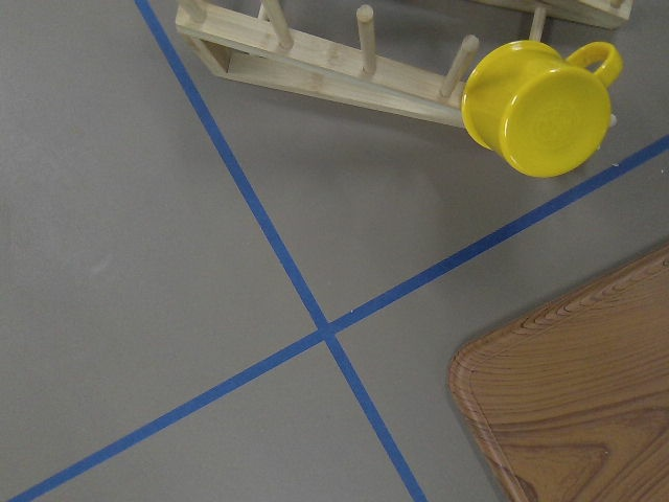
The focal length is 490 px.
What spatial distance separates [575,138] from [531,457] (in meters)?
0.239

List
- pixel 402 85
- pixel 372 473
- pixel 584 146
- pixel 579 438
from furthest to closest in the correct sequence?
pixel 372 473 > pixel 579 438 > pixel 402 85 > pixel 584 146

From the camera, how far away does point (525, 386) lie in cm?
37.1

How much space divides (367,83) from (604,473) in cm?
33.9

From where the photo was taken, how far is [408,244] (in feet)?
1.286

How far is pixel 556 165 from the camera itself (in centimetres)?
29.6

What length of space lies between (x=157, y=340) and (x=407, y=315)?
20.9 centimetres

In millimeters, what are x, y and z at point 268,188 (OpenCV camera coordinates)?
(-55, -53, 400)

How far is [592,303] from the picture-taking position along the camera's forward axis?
0.367 m

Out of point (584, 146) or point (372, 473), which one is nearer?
point (584, 146)

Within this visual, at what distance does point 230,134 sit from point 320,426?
0.252m

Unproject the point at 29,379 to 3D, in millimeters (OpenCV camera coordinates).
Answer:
(-262, 109, 416)

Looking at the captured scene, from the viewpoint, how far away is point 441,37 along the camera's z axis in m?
0.389

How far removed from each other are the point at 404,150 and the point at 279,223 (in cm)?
11.7

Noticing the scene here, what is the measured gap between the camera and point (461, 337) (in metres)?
0.389

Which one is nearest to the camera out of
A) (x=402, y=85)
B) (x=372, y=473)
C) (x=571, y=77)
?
(x=571, y=77)

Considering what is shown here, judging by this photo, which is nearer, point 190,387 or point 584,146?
point 584,146

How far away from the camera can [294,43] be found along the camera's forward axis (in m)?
0.320

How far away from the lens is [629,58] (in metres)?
0.379

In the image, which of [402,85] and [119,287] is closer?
[402,85]

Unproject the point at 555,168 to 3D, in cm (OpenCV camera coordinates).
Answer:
(13.5, -5.2, 29.7)

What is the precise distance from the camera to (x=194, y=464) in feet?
1.334

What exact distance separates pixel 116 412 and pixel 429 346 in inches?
10.57
